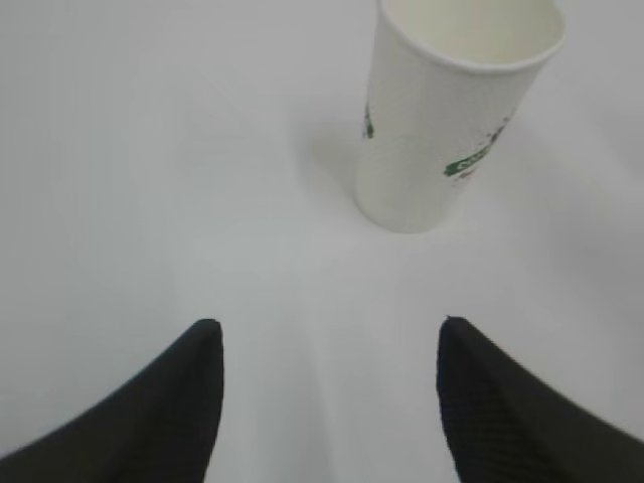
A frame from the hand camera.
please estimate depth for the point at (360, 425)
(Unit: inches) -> 8.1in
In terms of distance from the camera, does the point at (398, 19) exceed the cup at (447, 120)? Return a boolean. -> true
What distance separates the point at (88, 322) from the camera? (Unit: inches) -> 8.8in
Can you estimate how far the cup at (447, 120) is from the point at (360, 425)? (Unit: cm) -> 13.0cm
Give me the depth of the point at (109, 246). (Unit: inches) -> 9.8in
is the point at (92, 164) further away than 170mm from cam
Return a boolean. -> true
